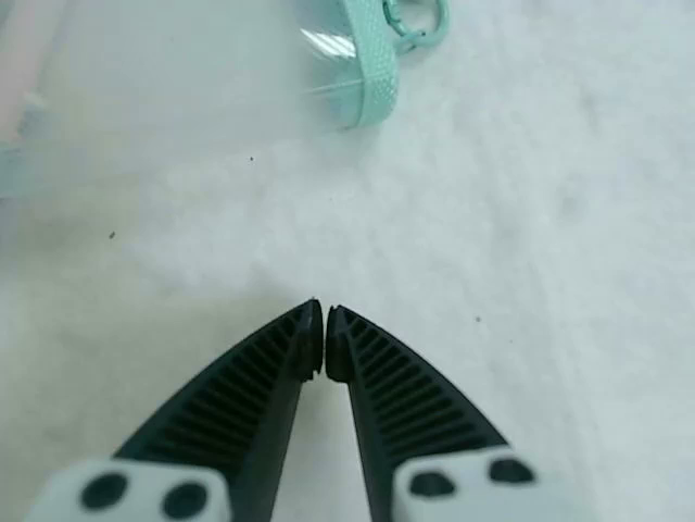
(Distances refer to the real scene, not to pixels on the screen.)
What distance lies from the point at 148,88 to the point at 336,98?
0.06m

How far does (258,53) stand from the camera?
17.0 cm

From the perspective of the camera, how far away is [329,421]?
0.16 metres

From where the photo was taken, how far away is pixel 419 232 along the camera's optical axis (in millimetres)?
171

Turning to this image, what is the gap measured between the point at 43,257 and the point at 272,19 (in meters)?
0.11

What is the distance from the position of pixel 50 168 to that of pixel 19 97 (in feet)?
0.09

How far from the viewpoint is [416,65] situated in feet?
0.58

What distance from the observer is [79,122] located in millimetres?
167

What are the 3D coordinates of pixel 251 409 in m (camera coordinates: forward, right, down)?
(0.098, -0.018, 0.031)

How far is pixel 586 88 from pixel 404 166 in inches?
2.99

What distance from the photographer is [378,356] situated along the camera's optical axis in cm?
11.1

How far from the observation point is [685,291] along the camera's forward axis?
0.584 feet

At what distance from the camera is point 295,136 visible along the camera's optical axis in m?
0.17

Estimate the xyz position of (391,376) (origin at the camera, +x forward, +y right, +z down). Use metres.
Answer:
(0.104, 0.011, 0.026)

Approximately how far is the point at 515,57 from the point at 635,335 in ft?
0.36

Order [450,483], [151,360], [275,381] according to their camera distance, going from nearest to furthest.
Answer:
[450,483] → [275,381] → [151,360]

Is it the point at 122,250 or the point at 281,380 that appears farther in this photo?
the point at 122,250

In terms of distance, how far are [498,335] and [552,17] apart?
0.391ft

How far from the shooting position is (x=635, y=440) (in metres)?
0.17

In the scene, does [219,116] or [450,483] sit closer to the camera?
[450,483]

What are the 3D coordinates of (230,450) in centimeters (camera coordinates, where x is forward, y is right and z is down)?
(8.6, -1.9, 3.4)

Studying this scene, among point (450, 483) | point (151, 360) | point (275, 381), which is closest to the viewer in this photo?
point (450, 483)

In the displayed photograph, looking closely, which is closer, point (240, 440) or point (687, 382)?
point (240, 440)
